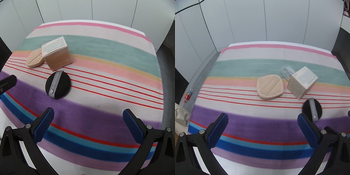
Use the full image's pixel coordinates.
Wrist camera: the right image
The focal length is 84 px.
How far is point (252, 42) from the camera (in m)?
0.356
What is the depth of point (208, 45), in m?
0.997
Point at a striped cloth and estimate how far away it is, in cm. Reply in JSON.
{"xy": [249, 120], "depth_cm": 17.1}
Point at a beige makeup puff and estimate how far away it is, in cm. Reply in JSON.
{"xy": [270, 87], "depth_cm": 19.3}
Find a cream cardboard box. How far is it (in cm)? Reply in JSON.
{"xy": [302, 82], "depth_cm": 15.2}
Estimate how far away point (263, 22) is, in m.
0.736
